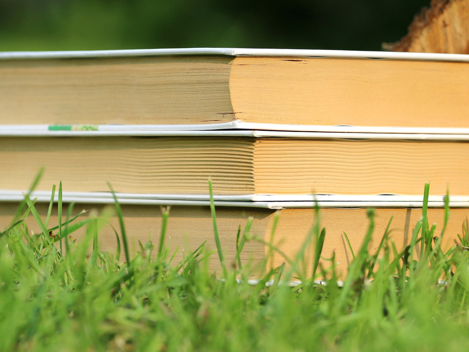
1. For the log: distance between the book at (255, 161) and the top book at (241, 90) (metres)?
0.028 m.
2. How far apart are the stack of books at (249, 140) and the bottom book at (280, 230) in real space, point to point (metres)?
0.037 m.
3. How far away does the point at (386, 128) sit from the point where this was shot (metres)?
0.385 m.
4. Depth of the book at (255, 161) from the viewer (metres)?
0.367 m.
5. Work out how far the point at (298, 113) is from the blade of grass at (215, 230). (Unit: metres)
0.059 m.
